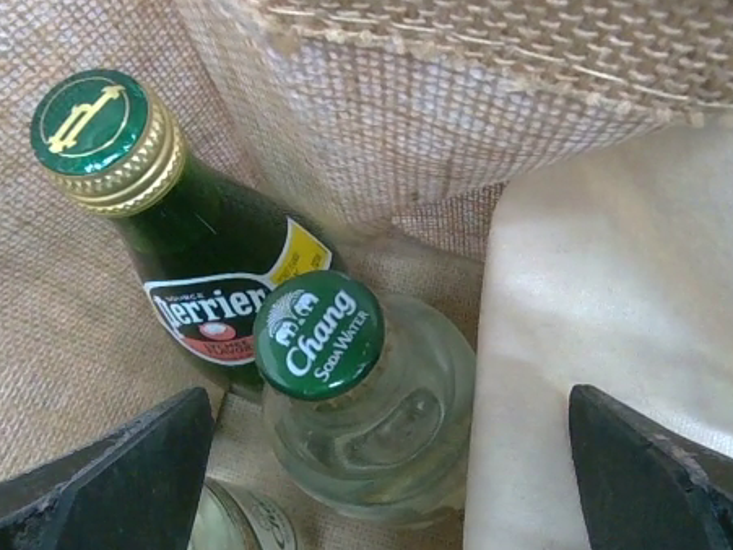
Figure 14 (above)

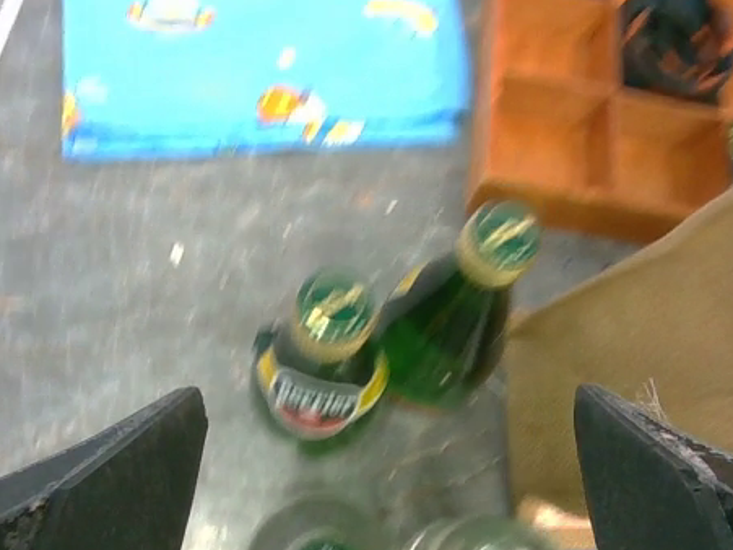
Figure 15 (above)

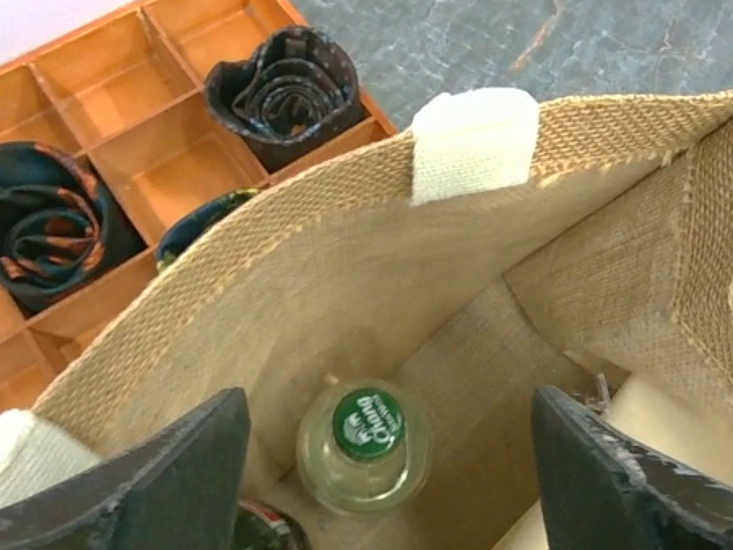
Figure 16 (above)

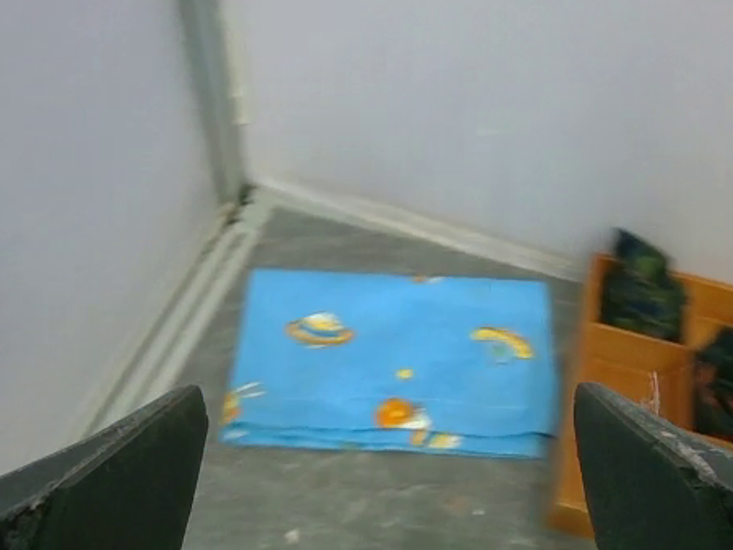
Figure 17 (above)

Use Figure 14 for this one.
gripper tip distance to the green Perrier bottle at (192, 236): 6.3 cm
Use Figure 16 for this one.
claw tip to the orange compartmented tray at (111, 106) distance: 40.3 cm
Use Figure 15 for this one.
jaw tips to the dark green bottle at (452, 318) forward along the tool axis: 9.3 cm
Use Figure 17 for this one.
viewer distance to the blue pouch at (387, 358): 56.1 cm
